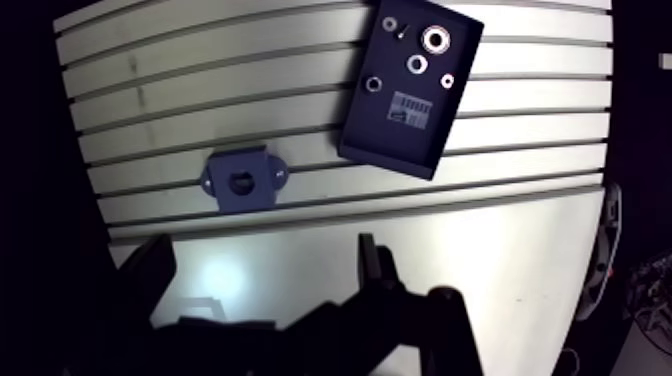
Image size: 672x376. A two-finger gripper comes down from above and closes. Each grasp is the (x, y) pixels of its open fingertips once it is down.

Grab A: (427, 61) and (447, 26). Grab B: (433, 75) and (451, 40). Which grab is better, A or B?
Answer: A

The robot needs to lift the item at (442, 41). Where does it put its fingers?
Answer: [[427, 19], [438, 60]]

